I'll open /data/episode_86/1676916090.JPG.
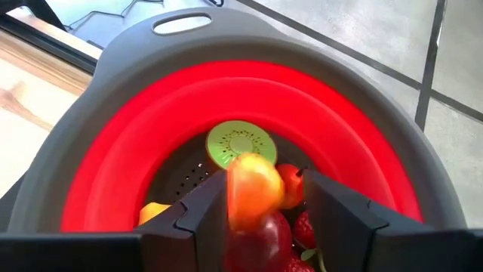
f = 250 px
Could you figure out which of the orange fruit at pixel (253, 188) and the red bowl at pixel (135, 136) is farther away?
the red bowl
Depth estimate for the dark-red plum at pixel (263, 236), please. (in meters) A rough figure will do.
0.14 m
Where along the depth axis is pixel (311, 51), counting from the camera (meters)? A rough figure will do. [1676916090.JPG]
0.15 m
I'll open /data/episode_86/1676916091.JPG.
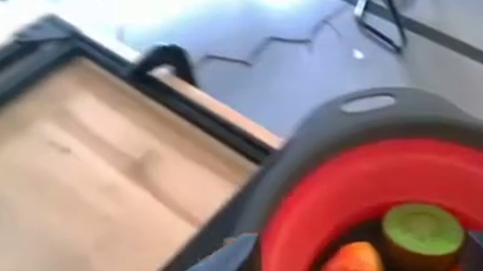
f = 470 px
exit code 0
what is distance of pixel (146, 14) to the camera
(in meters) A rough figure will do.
2.18 m
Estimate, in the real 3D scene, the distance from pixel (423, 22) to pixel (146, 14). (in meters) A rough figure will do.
1.19 m
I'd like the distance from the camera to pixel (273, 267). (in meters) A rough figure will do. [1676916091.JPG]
0.25 m
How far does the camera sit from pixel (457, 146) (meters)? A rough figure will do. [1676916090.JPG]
1.47 m
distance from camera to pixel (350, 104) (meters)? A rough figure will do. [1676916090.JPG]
0.16 m
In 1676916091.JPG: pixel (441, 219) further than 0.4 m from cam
nope
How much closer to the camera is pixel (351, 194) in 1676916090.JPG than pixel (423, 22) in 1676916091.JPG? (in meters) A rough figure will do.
1.82 m
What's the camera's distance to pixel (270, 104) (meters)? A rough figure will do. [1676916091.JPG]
1.74 m
